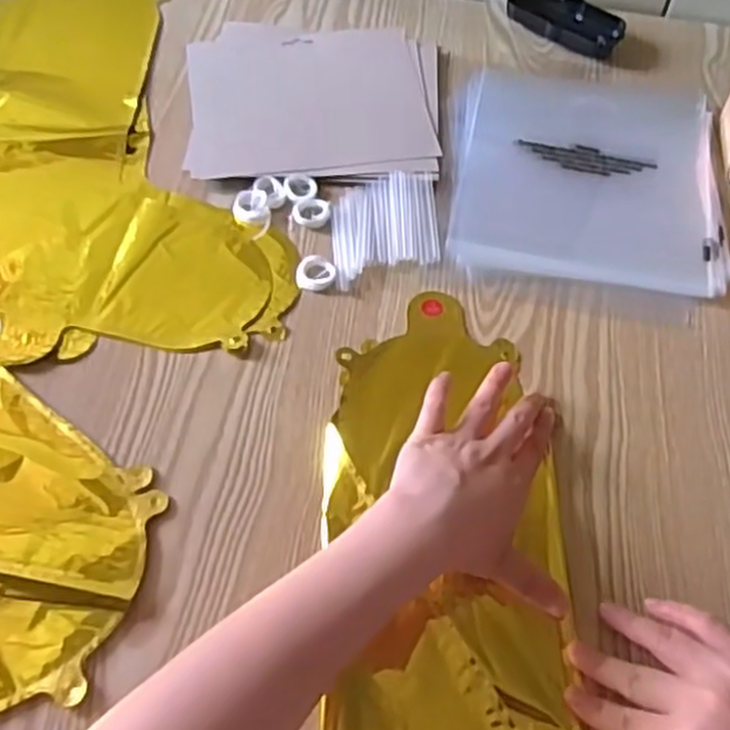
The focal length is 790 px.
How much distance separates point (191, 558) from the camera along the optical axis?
47.5cm

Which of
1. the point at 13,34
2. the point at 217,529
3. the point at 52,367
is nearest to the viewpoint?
the point at 217,529

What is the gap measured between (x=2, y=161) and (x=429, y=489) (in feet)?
1.455

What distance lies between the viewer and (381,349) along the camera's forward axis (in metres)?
0.548

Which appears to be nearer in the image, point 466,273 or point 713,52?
point 466,273

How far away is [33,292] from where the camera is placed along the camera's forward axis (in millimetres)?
566

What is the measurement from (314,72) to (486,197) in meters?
0.199

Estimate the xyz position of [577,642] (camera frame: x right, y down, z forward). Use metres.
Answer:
(0.120, 0.156, 0.448)

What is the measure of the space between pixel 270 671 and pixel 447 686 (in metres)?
0.133

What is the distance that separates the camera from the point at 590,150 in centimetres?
64.3

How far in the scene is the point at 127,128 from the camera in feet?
2.156

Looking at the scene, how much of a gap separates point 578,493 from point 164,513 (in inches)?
9.98

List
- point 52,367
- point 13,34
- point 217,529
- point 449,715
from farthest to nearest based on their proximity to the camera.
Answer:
point 13,34, point 52,367, point 217,529, point 449,715

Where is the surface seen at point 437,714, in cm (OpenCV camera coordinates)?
(3.9, 18.4, 42.9)

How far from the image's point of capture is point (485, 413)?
0.485m

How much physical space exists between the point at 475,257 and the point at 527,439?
16.3cm

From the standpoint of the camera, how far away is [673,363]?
1.796ft

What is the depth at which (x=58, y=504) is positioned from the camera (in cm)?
48.9

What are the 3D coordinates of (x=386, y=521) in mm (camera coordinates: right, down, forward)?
(12, 76, 394)

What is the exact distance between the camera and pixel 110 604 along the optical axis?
0.451m

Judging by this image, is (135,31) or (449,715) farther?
(135,31)

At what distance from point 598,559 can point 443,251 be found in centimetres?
25.0
